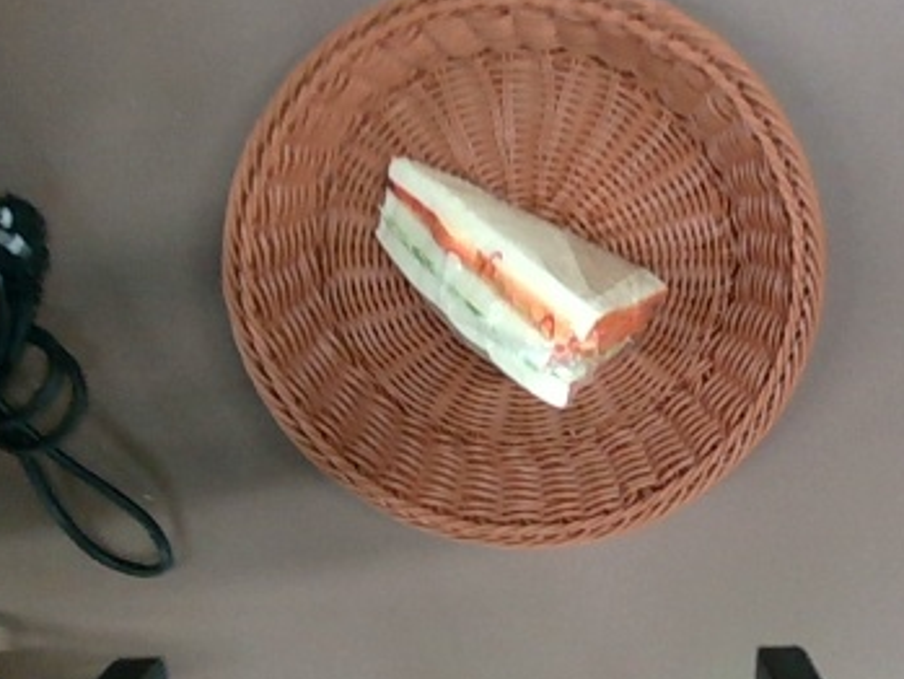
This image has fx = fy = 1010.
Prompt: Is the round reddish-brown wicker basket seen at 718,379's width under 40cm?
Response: yes

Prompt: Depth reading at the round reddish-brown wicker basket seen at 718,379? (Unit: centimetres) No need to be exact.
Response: 54

